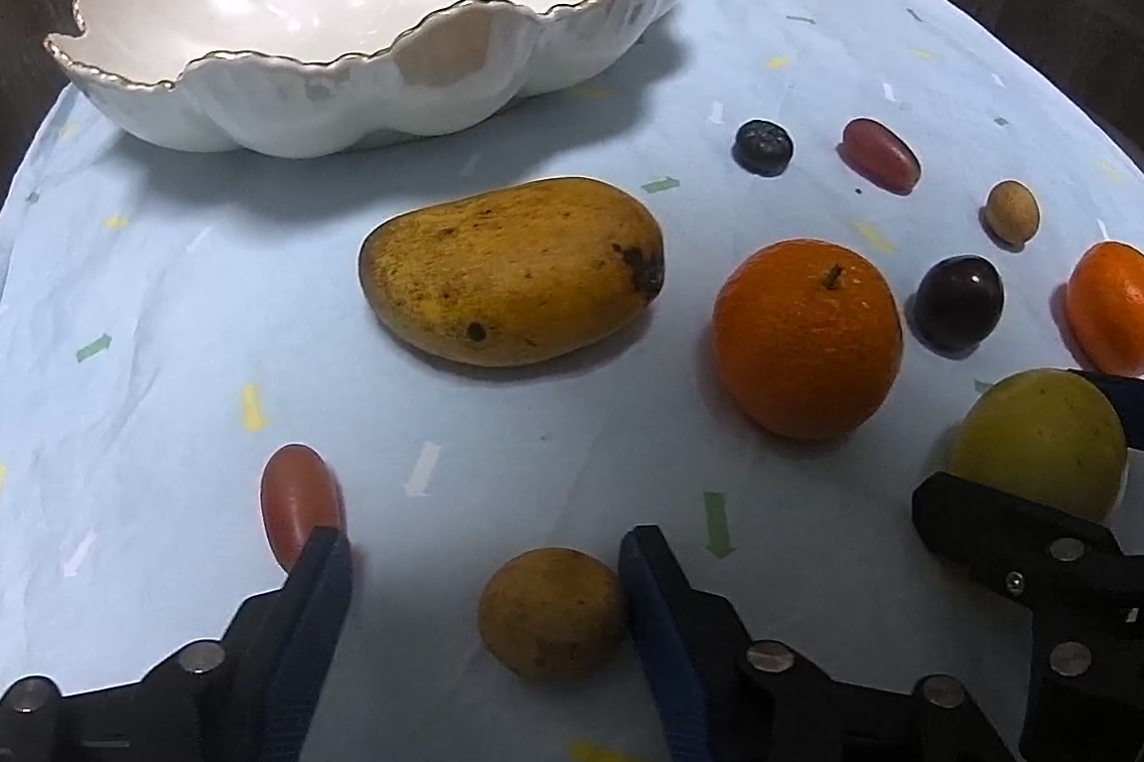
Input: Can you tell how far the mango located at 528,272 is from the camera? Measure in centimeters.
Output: Roughly 13 cm.
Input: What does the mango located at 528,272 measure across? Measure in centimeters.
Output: About 4 cm, judging by the image.
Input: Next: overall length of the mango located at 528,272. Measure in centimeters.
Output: Approximately 7 cm.
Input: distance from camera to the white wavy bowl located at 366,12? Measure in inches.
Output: I'd estimate 11 in.
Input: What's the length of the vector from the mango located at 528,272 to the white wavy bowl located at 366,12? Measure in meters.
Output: approx 0.23 m
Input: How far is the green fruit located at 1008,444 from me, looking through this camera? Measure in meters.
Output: I'd say 0.09 m.
